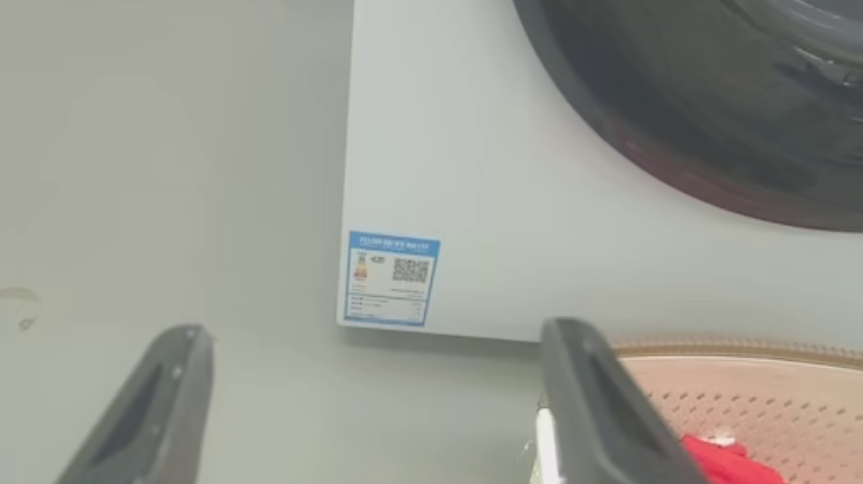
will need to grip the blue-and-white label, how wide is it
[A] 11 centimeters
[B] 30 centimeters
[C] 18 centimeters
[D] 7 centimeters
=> [D]
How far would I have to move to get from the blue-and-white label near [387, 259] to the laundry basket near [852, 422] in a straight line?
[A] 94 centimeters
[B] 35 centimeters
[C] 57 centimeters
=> [B]
